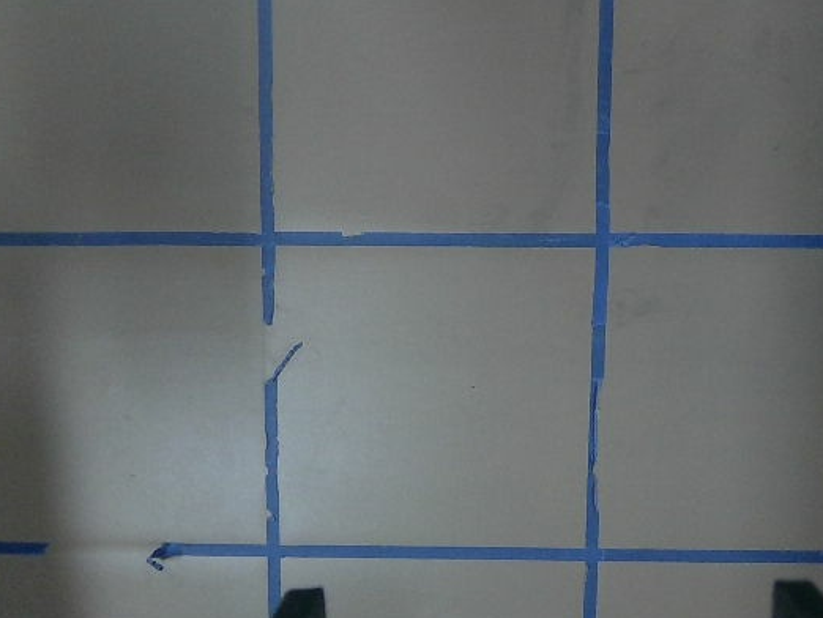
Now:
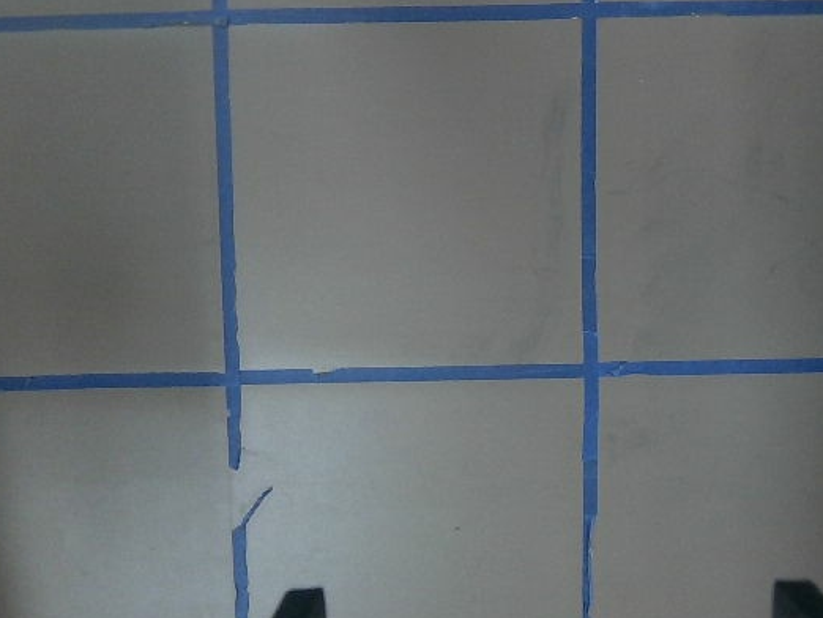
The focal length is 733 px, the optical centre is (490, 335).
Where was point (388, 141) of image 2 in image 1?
[418, 16]
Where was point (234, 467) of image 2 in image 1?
[267, 322]
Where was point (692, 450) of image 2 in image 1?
[695, 319]
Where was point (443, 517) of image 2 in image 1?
[460, 376]
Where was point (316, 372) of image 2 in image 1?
[345, 236]
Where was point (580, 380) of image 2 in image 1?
[592, 249]
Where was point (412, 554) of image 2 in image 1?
[430, 409]
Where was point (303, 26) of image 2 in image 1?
out of view
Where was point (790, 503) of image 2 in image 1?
[786, 372]
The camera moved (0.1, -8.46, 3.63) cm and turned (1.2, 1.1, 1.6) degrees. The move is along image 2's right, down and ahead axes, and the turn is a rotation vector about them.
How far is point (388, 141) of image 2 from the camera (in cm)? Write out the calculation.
In image 1: (418, 16)
Lens distortion: small
Corrected for the turn = (418, 16) rotated by (-1.2, -1.1, -1.6) degrees = (396, 36)
Shift in y = 36 - 141 = -105 px
Pixels from centre = 36 - 335 = -299 px
Depth = (focal length * move down - pixels from centre * move ahead) / shift = (733 * (-8.46) - (-299) * 3.63) / (-105) = (-6201.18 - (-1085.37)) / (-105) = -5115.81 / (-105) = 48.7 cm
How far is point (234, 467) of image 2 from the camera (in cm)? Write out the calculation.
In image 1: (267, 322)
Lens distortion: small
Corrected for the turn = (267, 322) rotated by (-1.2, -1.1, -1.6) degrees = (251, 344)
Shift in y = 344 - 467 = -123 px
Pixels from centre = 344 - 335 = 9 px
Depth = (focal length * move down - pixels from centre * move ahead) / shift = (733 * (-8.46) - 9 * 3.63) / (-123) = (-6201.18 - 32.67) / (-123) = -6233.85 / (-123) = 50.7 cm
